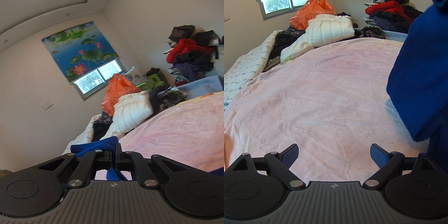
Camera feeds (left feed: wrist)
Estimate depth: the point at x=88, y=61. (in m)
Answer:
About 2.25 m.
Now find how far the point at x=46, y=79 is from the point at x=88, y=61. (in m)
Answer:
About 0.84 m.
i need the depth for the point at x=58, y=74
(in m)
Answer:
About 2.03 m.
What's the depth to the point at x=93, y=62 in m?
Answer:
About 2.28 m.
